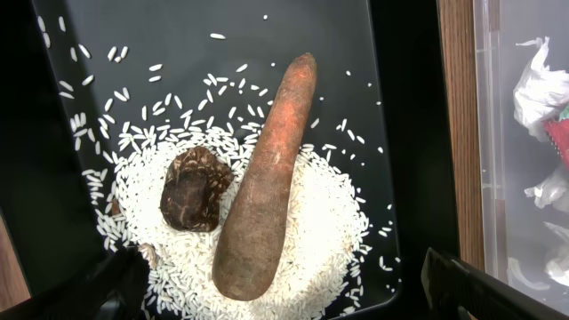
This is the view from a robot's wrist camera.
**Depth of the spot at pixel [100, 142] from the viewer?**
14.3 cm

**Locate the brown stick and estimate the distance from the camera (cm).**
[266, 186], 12.4 cm

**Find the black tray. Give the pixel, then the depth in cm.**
[178, 36], 14.3 cm

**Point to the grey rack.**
No grey rack in this image

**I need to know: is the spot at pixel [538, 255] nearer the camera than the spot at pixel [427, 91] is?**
Nope

